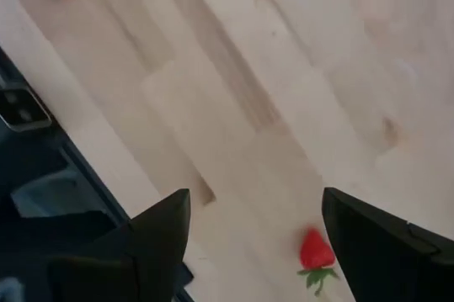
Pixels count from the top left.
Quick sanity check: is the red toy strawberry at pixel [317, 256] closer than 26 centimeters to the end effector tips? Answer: Yes.
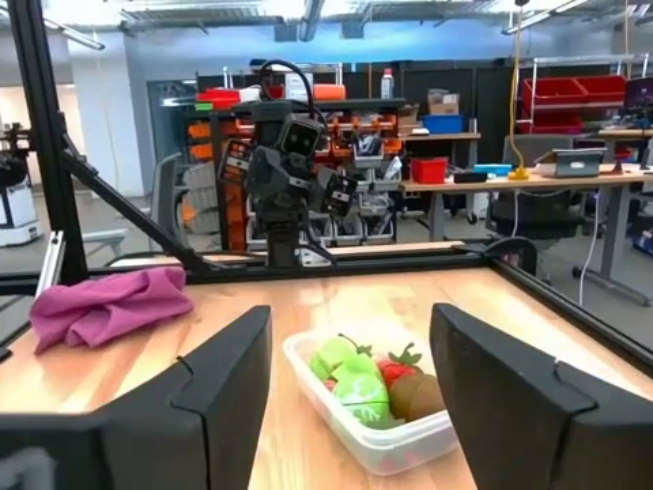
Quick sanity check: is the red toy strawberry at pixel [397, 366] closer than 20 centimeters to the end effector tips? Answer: No.
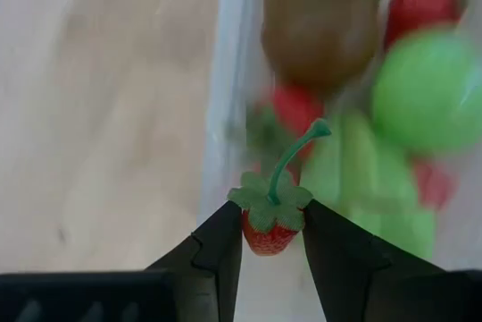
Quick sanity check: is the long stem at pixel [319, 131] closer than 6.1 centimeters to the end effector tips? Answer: Yes.
